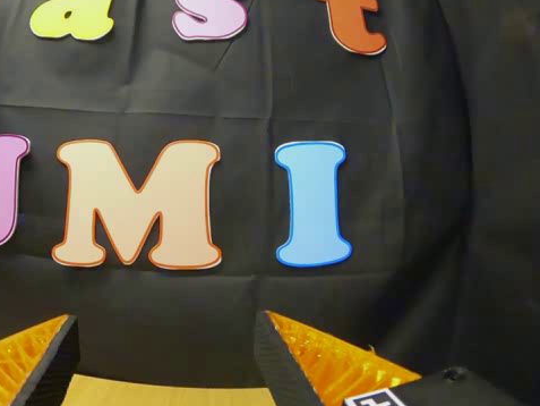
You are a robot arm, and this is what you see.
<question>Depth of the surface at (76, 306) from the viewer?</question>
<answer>70.1 centimetres.</answer>
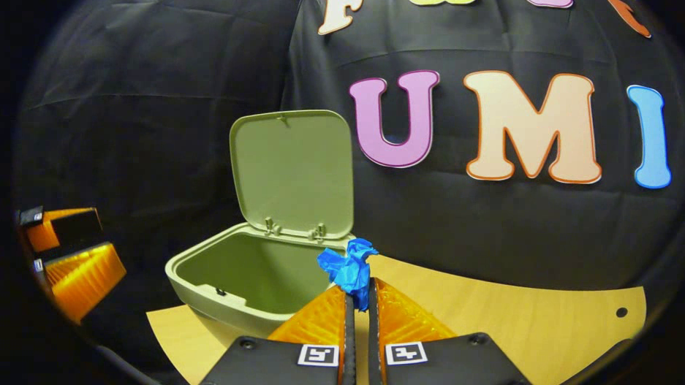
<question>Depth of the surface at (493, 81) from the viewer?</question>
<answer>44.6 centimetres.</answer>
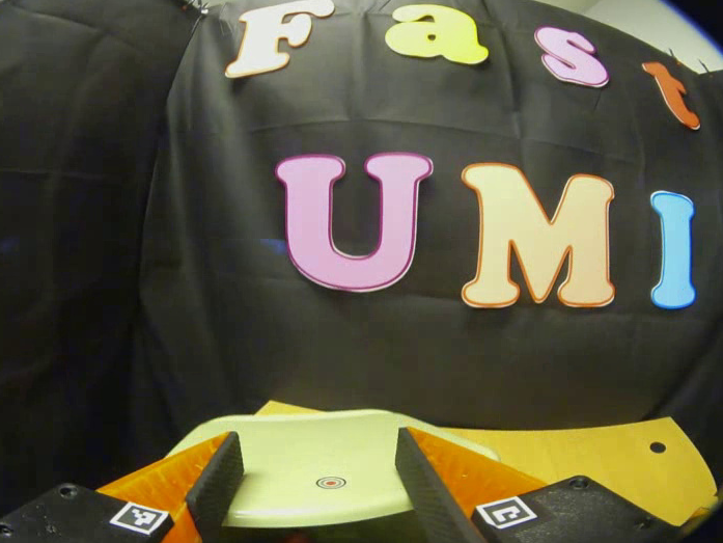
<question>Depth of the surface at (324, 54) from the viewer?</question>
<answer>58.4 centimetres.</answer>
